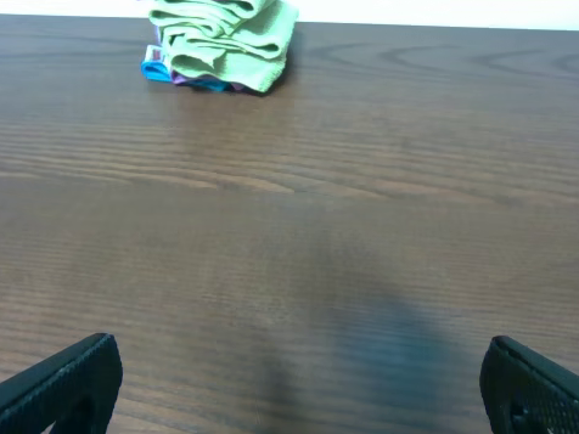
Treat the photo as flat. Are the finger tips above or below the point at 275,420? Above.
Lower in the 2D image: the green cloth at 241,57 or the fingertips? The fingertips.
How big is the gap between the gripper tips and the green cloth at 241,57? 360 millimeters.
